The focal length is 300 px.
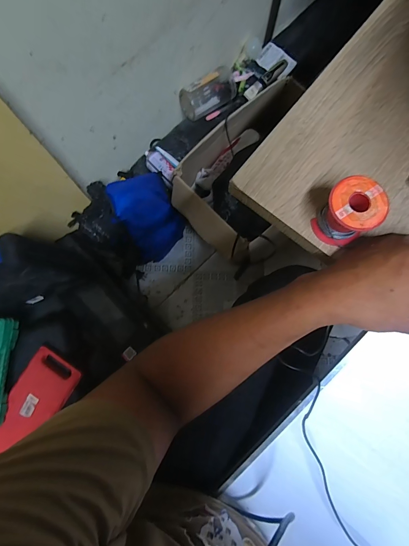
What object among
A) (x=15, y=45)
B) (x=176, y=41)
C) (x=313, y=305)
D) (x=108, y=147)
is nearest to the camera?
(x=313, y=305)

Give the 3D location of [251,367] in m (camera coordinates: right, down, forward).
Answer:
(0.050, 0.101, 0.317)

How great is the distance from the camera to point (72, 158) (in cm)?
83.8

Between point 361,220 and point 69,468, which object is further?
point 361,220

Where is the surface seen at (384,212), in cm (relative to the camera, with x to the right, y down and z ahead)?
(16.6, -5.6, 27.4)

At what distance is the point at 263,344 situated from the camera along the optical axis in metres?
0.295

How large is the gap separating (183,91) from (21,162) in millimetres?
569

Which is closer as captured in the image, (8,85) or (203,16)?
(8,85)

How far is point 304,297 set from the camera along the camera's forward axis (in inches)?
10.80

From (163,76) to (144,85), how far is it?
0.224 feet

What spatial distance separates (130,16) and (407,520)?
980 mm

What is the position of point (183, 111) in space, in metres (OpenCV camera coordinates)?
(-0.074, -0.564, 1.042)

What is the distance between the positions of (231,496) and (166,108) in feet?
3.334

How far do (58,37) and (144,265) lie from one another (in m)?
0.653

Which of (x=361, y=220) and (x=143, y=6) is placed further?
(x=143, y=6)

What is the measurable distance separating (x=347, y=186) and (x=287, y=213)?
0.068m

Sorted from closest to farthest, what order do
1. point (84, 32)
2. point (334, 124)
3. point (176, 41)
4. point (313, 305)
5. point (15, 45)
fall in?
point (313, 305) < point (334, 124) < point (15, 45) < point (84, 32) < point (176, 41)

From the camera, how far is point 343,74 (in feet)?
1.177

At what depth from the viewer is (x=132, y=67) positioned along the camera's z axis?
0.763 metres

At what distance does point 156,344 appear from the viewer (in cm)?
33.4

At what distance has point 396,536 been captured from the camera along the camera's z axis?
1.102 feet

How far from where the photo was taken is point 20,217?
31.86 inches

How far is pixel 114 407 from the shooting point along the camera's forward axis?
0.886 feet
